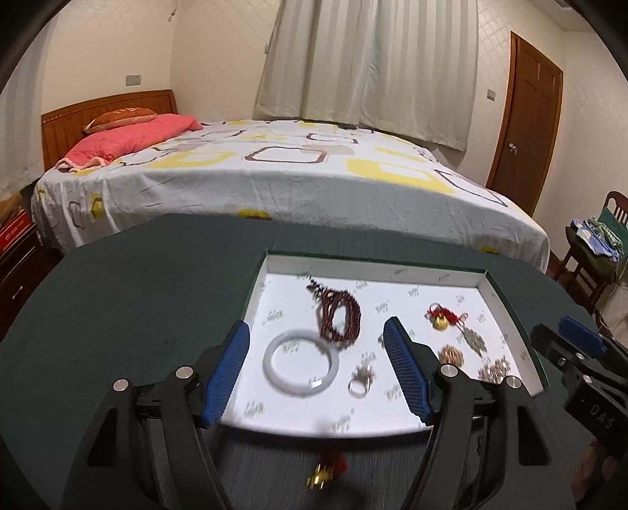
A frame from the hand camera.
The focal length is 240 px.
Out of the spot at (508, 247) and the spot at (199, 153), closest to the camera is the spot at (508, 247).
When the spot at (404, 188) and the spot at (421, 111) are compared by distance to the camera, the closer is the spot at (404, 188).
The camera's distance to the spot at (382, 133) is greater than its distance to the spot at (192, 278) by 1.268 m.
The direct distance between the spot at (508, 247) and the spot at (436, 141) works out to 1.431 m.
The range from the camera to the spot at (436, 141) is 1.516 m.
